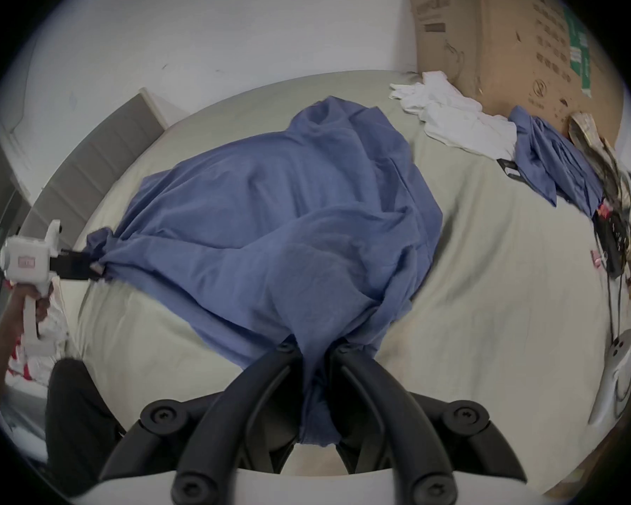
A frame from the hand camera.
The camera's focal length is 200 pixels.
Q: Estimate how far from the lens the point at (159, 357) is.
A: 15.0 cm.
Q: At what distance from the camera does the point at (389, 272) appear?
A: Roughly 13.6 cm from the viewpoint.
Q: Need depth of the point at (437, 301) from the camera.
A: Around 13.3 cm.
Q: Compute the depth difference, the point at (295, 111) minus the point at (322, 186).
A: About 17.3 cm further away.
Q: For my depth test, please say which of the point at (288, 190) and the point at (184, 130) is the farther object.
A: The point at (184, 130) lies farther out.
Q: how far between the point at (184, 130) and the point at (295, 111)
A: Best guess: 59.9 cm.
